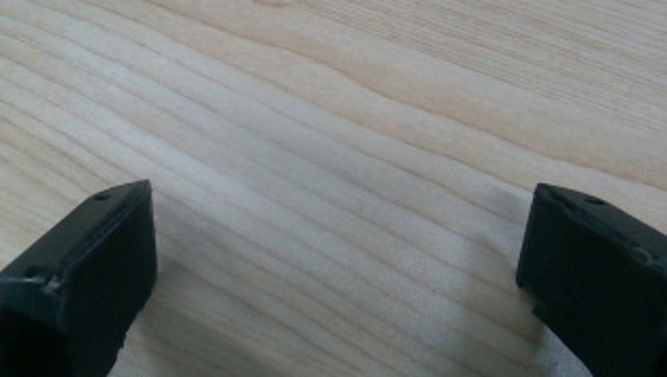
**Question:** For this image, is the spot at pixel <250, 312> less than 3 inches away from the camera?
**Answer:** No

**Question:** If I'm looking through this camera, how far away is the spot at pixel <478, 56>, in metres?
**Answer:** 0.144 metres

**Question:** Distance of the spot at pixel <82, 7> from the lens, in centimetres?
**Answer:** 13.9 centimetres

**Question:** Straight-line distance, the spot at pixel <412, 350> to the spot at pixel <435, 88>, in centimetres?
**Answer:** 7.3 centimetres

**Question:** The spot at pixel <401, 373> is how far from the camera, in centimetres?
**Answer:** 10.5 centimetres

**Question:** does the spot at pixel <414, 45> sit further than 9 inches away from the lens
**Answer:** No

